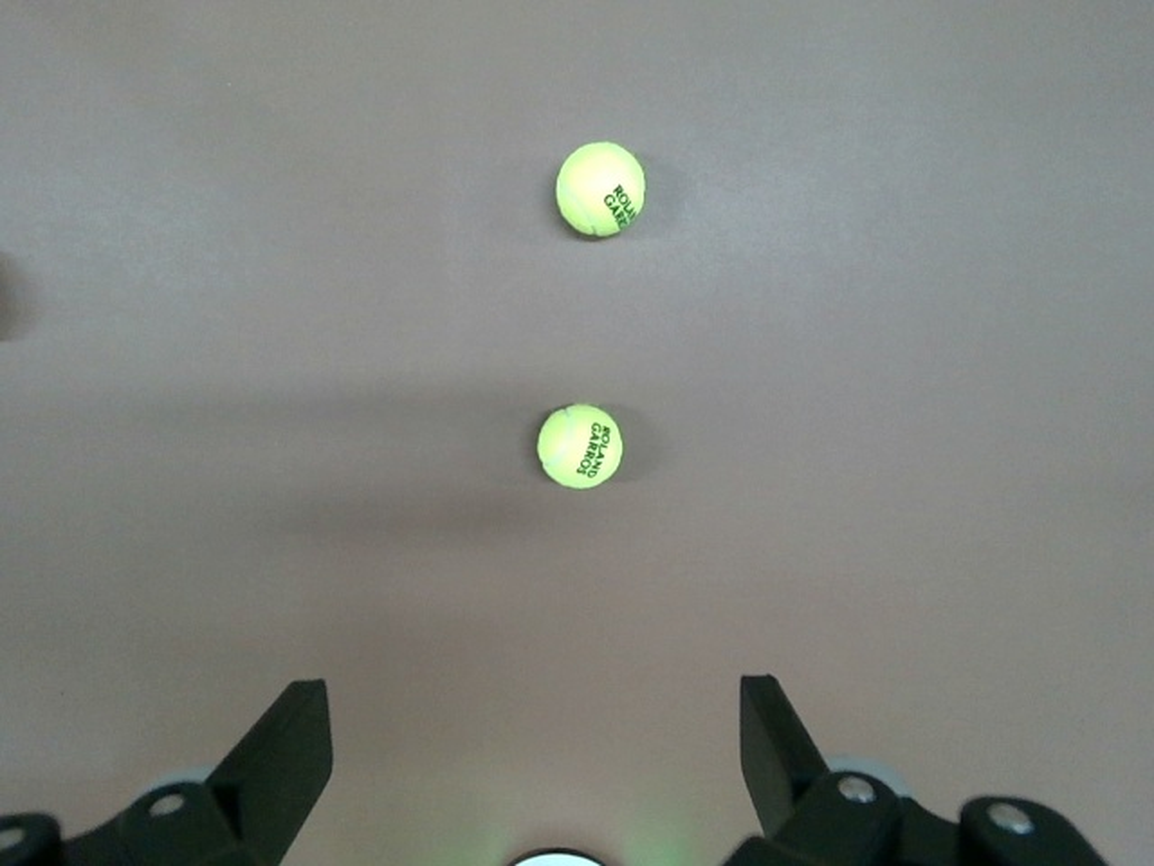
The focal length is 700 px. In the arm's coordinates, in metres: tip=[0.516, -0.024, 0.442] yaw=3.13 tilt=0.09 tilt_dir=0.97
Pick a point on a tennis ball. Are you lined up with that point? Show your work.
Tennis ball: pixel (599, 179)
Where the gripper would land: (587, 415)
Offset right in the picture ≈ 0.011 m
Offset up in the picture ≈ 0.177 m
Picture right, in the arm's axes = (cos(yaw), sin(yaw)) = (cos(3.13), sin(3.13)) = (-1.000, 0.012)
Picture up, in the arm's axes = (-sin(yaw), cos(yaw)) = (-0.012, -1.000)
Move = offset right × picture right + offset up × picture up = 0.011 × (-1.000, 0.012) + 0.177 × (-0.012, -1.000) = (-0.013, -0.177) m
New position = tip + move = (0.516, -0.024) + (-0.013, -0.177) = (0.503, -0.201) m
Length of the move = √((-0.013)² + (-0.177)²) = 0.177 m
Lined up (within 0.02 m)? 0.177 ≥ 0.02, so no
